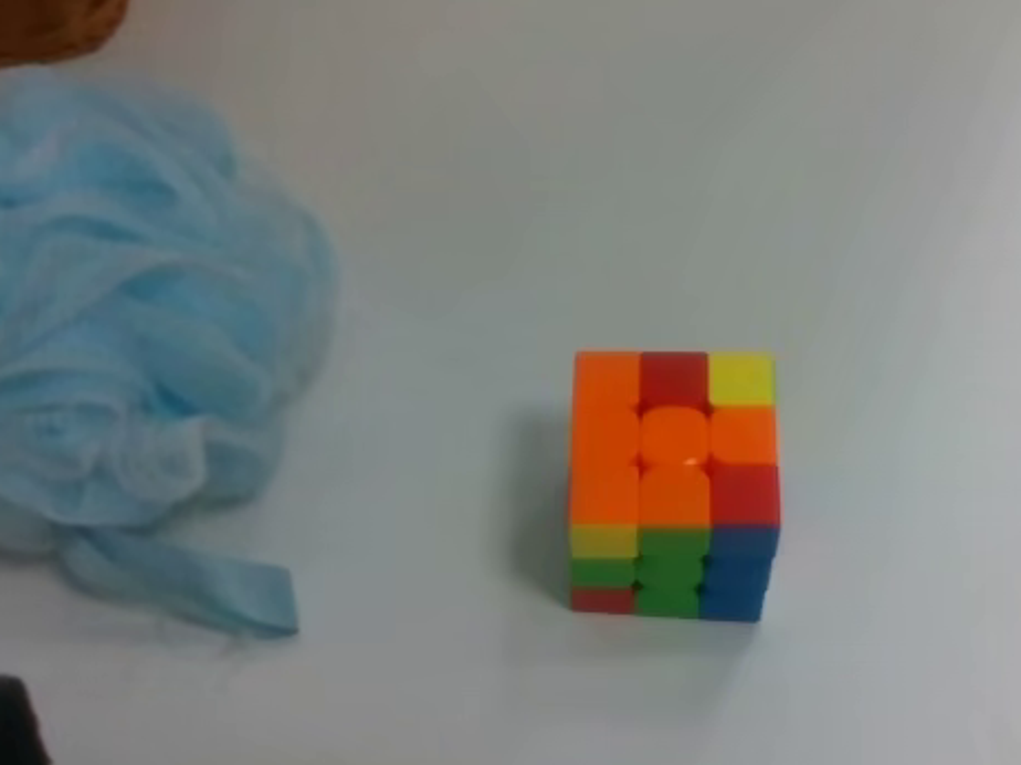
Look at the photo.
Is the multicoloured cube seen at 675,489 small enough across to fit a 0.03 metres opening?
Nope
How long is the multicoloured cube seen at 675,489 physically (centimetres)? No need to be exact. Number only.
7
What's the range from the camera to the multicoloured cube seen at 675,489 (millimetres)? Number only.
317
